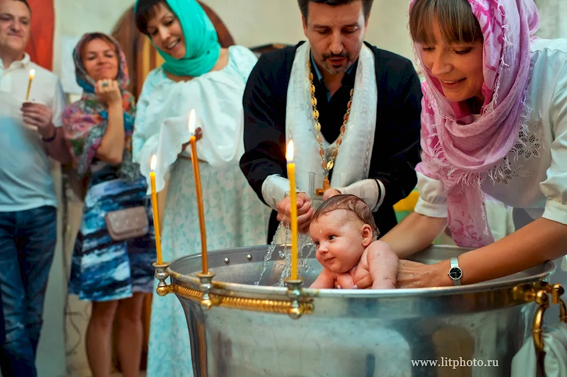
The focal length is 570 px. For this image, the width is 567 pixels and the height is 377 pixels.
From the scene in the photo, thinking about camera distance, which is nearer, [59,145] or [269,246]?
[269,246]

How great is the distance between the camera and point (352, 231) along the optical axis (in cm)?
123

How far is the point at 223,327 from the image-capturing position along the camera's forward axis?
88 centimetres

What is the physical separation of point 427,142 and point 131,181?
4.58 feet

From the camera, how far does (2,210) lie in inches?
88.5

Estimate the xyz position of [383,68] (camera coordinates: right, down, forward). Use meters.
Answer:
(0.29, -0.34, 1.63)

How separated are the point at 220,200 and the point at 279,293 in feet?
4.50

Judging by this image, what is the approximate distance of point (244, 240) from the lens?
2092mm

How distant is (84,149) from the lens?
2.29 meters

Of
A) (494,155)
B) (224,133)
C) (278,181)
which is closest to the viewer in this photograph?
(494,155)

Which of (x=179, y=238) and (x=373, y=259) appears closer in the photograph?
(x=373, y=259)

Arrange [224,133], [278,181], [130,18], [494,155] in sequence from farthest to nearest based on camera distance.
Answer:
[130,18] → [224,133] → [278,181] → [494,155]

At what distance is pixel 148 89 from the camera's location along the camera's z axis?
2.29 meters

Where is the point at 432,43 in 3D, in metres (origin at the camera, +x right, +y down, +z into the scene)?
(0.29, -0.28, 1.11)

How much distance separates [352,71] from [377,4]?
1487mm

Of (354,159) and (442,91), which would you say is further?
(354,159)

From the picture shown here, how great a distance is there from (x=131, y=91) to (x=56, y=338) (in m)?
1.24

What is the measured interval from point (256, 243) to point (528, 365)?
1.31m

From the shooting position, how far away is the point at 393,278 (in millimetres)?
1105

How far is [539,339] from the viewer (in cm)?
86

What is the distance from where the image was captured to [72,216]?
2670 mm

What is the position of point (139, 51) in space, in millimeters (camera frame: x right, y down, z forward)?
(-722, -688, 2857)

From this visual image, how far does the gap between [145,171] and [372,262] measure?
3.72ft
